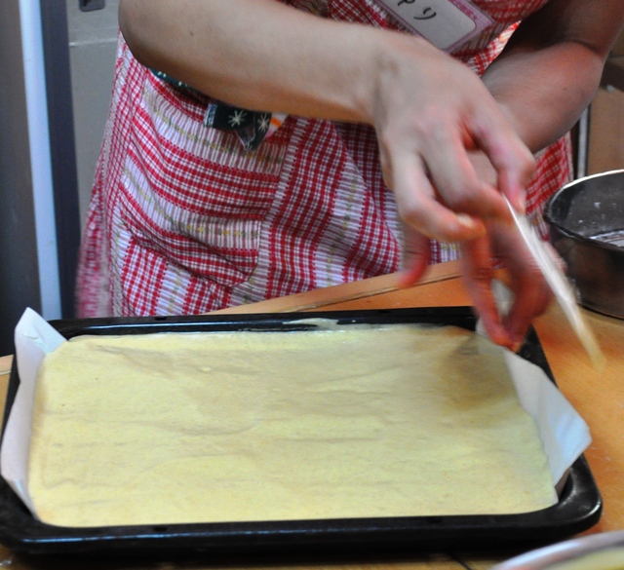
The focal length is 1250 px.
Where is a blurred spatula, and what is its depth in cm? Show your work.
Location: (560, 287)
Opposite edges: (505, 198), (603, 365)
Apparent size = √((603 - 505)² + (365 - 198)²) = 194 px
Actual size ≈ 12.5 cm
Depth = focal length · actual size / apparent size = 1250 · 12.5 / 194 = 80.5 cm
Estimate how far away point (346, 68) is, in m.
0.81
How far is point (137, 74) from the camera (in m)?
1.11
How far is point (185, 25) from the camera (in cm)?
87.0
